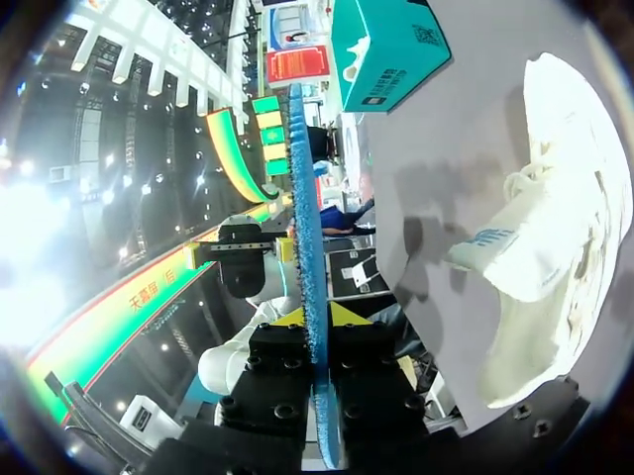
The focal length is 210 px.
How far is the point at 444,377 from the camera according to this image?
31.1cm

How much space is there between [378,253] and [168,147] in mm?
6595

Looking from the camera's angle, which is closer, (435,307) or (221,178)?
(435,307)

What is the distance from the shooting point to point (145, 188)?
4013 millimetres

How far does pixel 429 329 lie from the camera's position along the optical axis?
1.366ft

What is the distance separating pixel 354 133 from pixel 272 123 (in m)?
4.411

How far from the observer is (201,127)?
234.87 inches

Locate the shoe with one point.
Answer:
(556, 238)

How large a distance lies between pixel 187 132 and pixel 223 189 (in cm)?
273.3

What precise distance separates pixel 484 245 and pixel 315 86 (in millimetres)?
8418

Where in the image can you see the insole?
[305,197]

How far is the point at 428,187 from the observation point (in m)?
0.401

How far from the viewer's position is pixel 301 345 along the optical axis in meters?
0.065

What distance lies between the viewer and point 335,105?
5712 millimetres

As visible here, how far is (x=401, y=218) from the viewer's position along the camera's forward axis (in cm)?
58.9

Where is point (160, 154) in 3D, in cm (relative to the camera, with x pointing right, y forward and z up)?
(-457.3, 444.2, 207.1)

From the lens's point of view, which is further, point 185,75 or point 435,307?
point 185,75

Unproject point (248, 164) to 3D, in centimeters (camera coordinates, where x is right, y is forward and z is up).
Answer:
(-285.6, 761.3, 244.6)

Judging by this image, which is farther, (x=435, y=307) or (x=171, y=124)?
(x=171, y=124)
